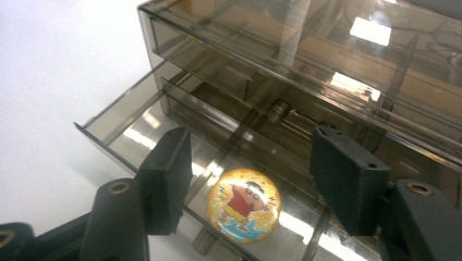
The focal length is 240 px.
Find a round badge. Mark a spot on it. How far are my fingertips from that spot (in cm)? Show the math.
Where the fingertips would meet: pixel (249, 144), depth: about 11.2 cm
Round badge: pixel (244, 198), depth: about 13.8 cm
Forward = object depth - fingertip depth = 13.8 - 11.2 = 2.6 cm
Right of the fingertips: about -0.1 cm
Down from the fingertips: about 3.3 cm
Straight-line distance = sqrt(forward^2 + right^2 + down^2) = sqrt(2.6^2 + (-0.1)^2 + 3.3^2) = 4.2 cm
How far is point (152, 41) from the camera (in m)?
0.157
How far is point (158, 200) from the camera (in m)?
0.069
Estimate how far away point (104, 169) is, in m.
0.189
